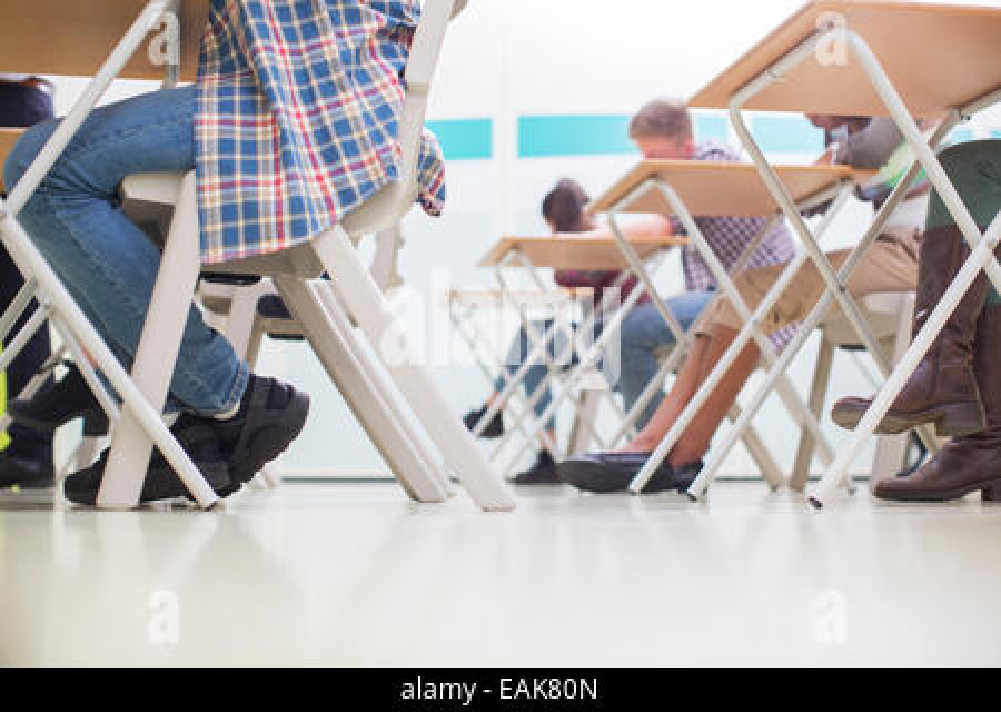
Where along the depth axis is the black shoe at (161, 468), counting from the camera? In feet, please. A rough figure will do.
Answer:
8
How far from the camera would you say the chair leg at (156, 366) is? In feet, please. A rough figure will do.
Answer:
8
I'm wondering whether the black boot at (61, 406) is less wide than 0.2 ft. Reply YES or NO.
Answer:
NO.
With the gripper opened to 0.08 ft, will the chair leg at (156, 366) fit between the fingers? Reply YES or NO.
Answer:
NO.
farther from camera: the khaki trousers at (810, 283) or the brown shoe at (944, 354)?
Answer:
khaki trousers
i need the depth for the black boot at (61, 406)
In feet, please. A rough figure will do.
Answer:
9
